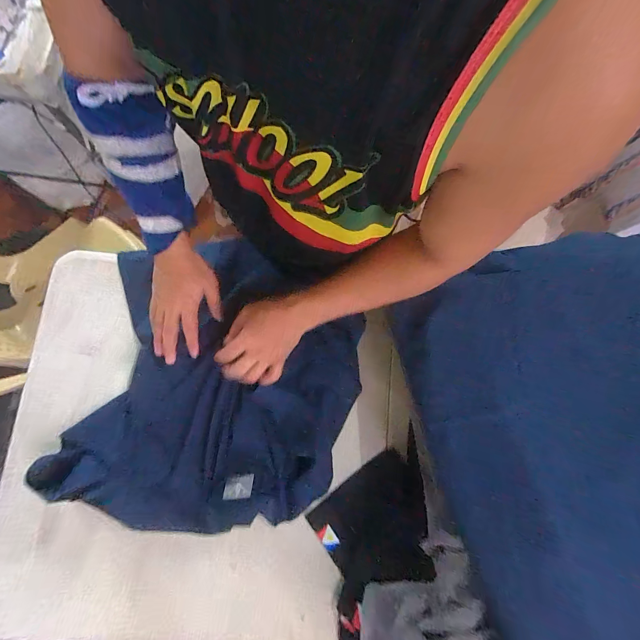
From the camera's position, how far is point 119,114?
0.32 m

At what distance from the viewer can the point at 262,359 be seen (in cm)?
45.5

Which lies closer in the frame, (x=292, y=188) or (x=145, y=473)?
(x=292, y=188)

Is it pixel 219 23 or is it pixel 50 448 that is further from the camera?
pixel 50 448

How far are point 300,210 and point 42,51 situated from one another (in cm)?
78.6

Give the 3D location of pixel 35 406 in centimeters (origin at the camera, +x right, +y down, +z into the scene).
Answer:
(-46.6, 14.2, 52.1)

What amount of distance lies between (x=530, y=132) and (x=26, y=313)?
1190mm

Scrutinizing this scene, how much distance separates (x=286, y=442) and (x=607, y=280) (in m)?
0.61

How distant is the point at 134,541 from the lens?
49.9 cm

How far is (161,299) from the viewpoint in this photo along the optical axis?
1.561 ft

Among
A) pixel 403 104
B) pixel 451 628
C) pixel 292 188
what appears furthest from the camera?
pixel 451 628

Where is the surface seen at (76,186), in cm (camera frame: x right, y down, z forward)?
(-111.2, -61.3, 145.3)

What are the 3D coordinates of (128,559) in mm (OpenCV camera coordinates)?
(-299, 374, 496)

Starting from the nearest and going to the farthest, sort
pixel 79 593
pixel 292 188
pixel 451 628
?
pixel 292 188
pixel 451 628
pixel 79 593

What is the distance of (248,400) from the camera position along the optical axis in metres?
0.52

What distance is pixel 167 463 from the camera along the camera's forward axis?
20.44 inches

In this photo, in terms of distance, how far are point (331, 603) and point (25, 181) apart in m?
1.88

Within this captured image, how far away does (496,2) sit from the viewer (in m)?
0.14

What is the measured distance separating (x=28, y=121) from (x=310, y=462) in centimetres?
162.8

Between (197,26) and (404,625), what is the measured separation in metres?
0.63

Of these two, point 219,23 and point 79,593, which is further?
point 79,593

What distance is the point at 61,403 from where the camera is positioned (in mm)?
524

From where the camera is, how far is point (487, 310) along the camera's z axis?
77.6cm
